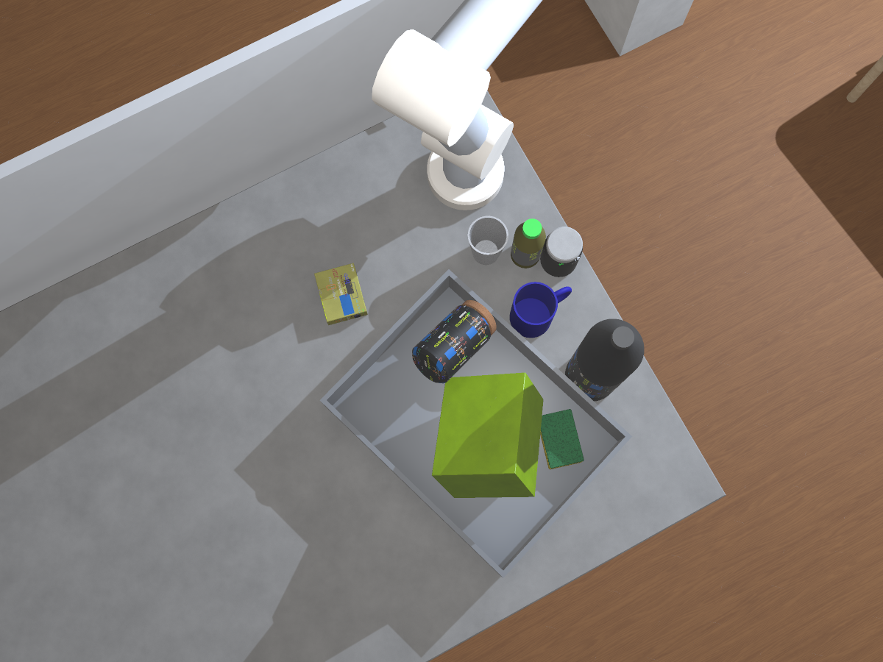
the box at pixel 488,436 distance from viewpoint: 4.8 feet
more distant: the cup at pixel 487,239 or the bottle at pixel 605,357: the cup
the spot at pixel 391,336 depth: 5.3 feet
nearer item, the spot at pixel 761,130 vs the spot at pixel 619,428: the spot at pixel 619,428
the spot at pixel 547,201 depth estimate: 5.6 feet
camera-to-spot at pixel 543,440 distance: 5.2 feet
the bottle at pixel 605,357 to the box at pixel 488,436 dist: 0.7 feet
